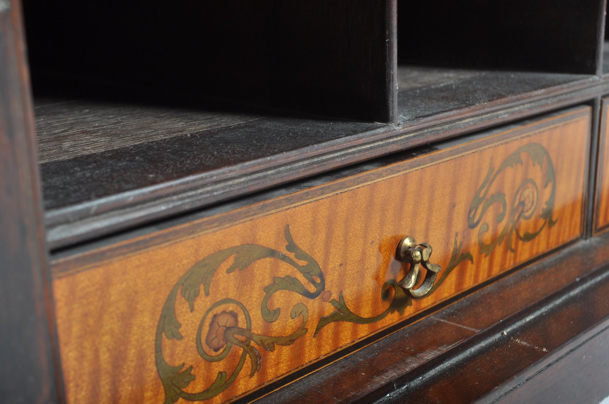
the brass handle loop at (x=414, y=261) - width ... 0.022 metres
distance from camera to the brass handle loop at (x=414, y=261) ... 0.510 metres
